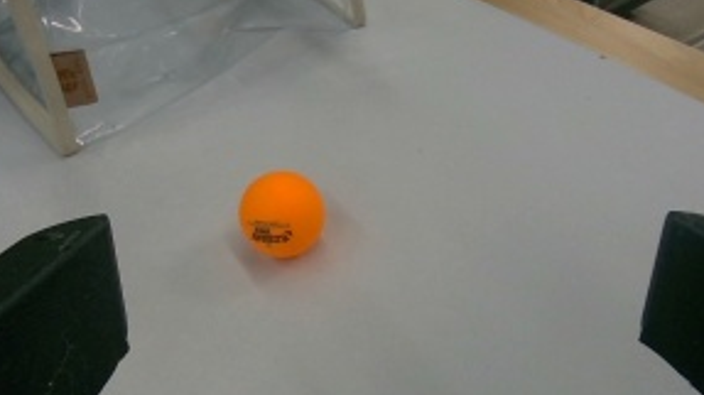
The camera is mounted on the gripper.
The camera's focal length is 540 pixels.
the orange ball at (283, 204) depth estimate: 234 millimetres
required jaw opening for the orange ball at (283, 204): 37 millimetres
